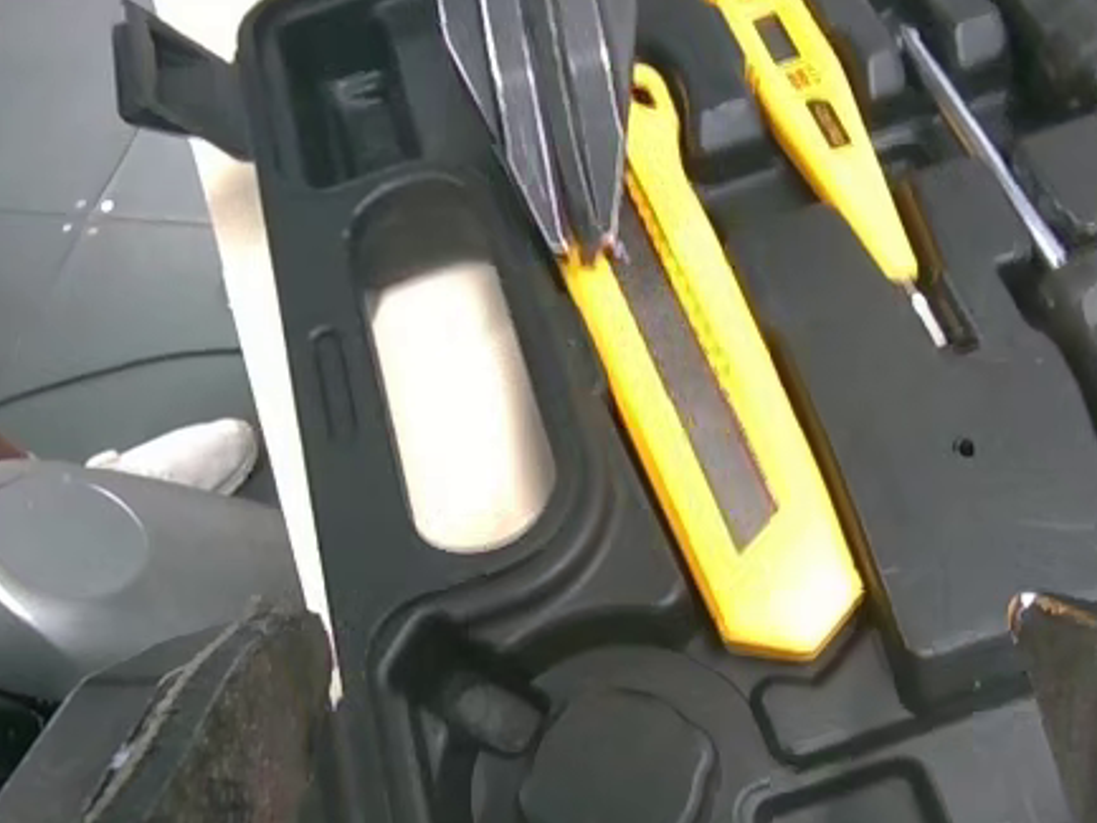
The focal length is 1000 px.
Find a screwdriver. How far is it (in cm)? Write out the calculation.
Pixel: (796, 79)
Endpoints: (789, 156), (861, 119)
Size in pixels = sqrt((861 - 789)^2 + (156 - 119)^2) = 81 px
Physical size: about 1.5 cm
Depth = focal length * physical size / size in pixels = 1000 * 1.5 / 81 = 18.5 cm
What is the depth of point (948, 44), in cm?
19.6
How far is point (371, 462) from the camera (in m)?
0.165
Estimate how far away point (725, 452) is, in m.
0.163
